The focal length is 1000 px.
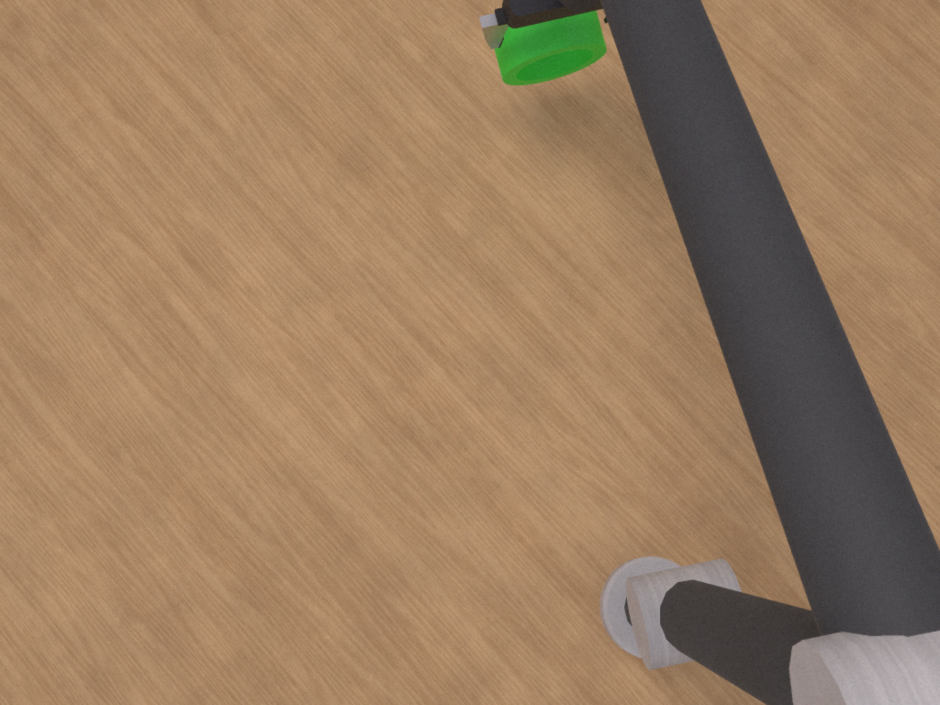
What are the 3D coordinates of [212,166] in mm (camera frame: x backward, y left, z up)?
(-1130, 291, 210)

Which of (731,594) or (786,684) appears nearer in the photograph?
(786,684)

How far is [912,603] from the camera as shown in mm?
397

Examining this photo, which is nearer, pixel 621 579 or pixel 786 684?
pixel 786 684

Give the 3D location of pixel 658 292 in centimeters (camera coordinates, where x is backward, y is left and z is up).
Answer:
(-109.5, -20.6, 6.6)

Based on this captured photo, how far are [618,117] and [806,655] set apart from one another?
2.729 feet

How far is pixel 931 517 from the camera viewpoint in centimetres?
104.1

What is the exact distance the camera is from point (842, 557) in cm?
41.5

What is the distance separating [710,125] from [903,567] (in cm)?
25.8

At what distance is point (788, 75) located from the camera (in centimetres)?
115.0

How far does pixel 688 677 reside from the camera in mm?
1007

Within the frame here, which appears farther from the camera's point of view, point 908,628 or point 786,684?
point 786,684

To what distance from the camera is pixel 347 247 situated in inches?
43.63

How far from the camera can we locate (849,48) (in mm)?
1158

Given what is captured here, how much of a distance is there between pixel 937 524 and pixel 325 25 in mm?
870

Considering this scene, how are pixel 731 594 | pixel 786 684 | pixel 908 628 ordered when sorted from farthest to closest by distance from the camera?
pixel 731 594, pixel 786 684, pixel 908 628

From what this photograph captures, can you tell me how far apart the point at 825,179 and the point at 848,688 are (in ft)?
2.801

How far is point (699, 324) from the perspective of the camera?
1087 millimetres

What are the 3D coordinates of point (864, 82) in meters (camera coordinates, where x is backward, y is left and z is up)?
(-1.148, -0.452, 0.310)

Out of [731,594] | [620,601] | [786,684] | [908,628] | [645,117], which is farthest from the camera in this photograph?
[620,601]

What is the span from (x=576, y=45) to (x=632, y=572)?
50.9 cm

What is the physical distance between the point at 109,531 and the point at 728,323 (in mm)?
770

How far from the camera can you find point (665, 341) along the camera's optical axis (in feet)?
3.553
